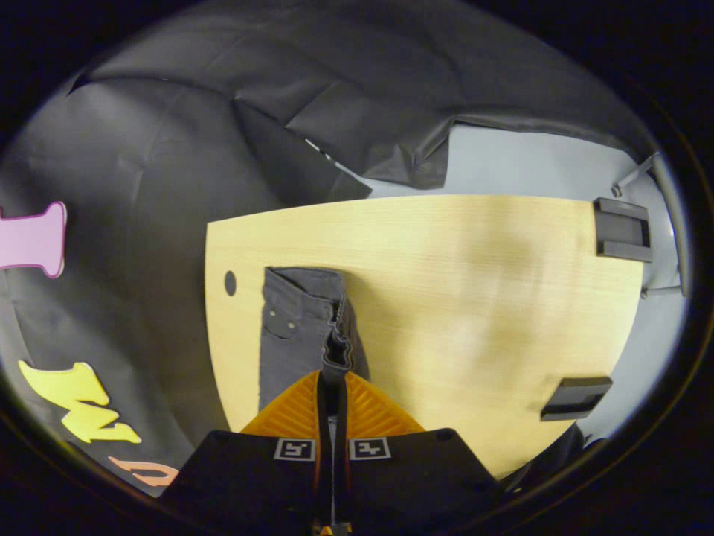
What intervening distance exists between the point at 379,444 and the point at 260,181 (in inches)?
26.50

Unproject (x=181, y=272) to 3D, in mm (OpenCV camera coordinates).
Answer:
(-411, 8, 455)

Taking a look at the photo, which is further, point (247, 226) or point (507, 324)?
point (247, 226)

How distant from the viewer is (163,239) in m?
0.408

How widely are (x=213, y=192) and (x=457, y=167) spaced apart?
907 mm

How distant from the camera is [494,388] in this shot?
18.3 centimetres

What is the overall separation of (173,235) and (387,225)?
1.594 ft

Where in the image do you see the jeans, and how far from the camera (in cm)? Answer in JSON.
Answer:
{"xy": [299, 335], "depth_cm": 31.3}

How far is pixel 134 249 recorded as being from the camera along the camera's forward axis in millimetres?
348

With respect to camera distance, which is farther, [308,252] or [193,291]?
[193,291]

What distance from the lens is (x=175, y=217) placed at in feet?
1.397

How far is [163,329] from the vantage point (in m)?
0.403

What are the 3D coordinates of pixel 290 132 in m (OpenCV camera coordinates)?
(-0.202, -0.505, 0.641)

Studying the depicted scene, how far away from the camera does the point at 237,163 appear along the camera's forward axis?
1.669ft

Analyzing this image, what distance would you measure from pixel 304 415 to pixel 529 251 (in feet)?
0.709

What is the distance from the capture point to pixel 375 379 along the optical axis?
25.8 centimetres

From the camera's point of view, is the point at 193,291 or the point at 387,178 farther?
the point at 387,178

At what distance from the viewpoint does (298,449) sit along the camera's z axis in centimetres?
5.5
